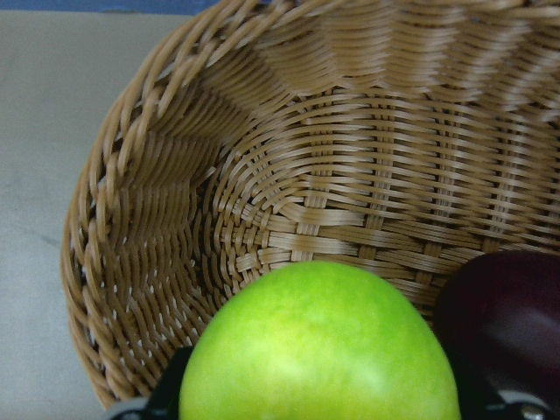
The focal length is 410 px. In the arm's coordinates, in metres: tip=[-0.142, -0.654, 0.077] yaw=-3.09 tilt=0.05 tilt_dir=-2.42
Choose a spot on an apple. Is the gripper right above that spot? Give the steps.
Apple: at (319, 340)
Going straight down, the gripper lands at: (311, 356)
Gap right in the image ≈ 0.000 m
Gap up in the image ≈ 0.016 m
Image right, in the arm's axes = (cos(yaw), sin(yaw)) = (cos(-3.09), sin(-3.09)) = (-0.999, -0.052)
Image up, in the arm's axes = (-sin(yaw), cos(yaw)) = (0.052, -0.999)
Move = gap right * image right + gap up * image up = 0.000 * (-0.999, -0.052) + 0.016 * (0.052, -0.999) = (0.001, -0.016) m
Goal = tip + move = (-0.142, -0.654) + (0.001, -0.016) = (-0.141, -0.670) m
Distance to move = sqrt(0.001^2 + (-0.016)^2) = 0.016 m
Lined up (within 0.02 m)? 0.016 < 0.02, so yes
